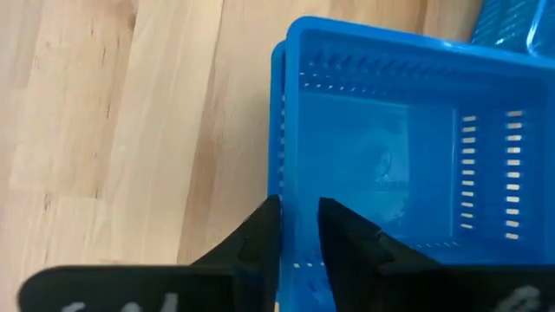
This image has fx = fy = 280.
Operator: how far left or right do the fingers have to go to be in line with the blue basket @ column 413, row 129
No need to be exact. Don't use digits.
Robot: Eight centimetres right.
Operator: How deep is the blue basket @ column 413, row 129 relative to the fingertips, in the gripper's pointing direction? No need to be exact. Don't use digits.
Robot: Eight centimetres.
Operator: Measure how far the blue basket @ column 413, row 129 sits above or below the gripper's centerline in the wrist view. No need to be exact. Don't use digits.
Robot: One centimetre up.
